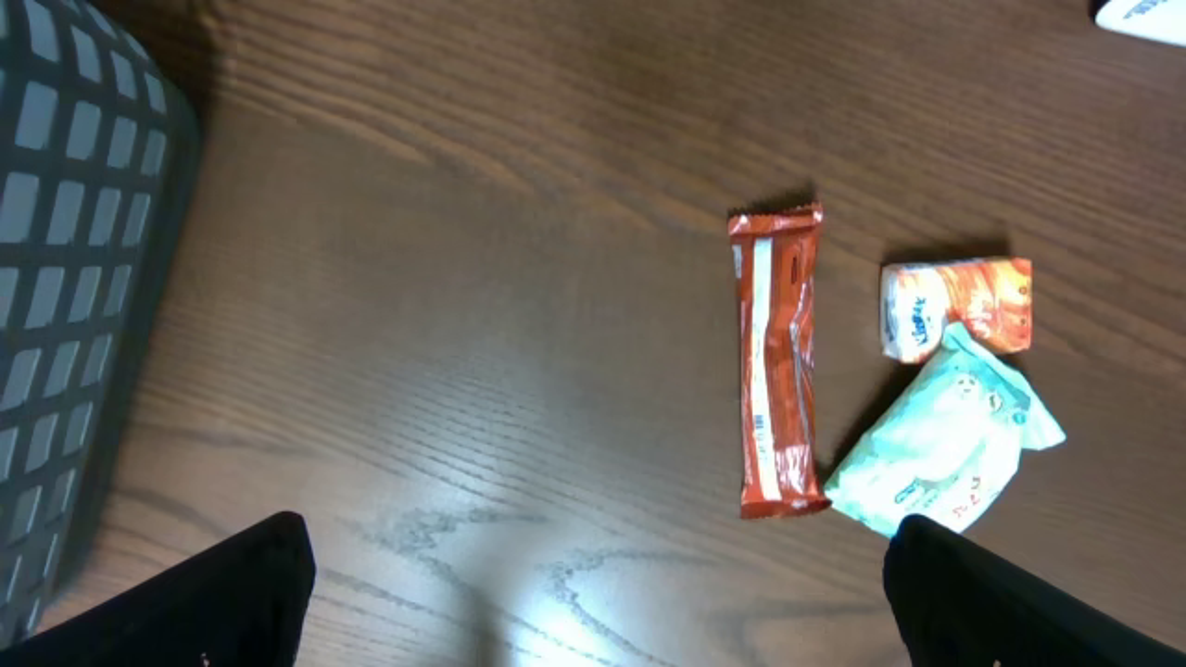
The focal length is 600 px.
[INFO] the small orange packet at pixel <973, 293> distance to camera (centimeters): 33
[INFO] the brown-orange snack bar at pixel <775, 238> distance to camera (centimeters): 34
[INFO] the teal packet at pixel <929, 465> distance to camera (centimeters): 33
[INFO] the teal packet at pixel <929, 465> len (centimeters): 12
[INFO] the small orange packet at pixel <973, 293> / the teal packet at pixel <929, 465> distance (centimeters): 10
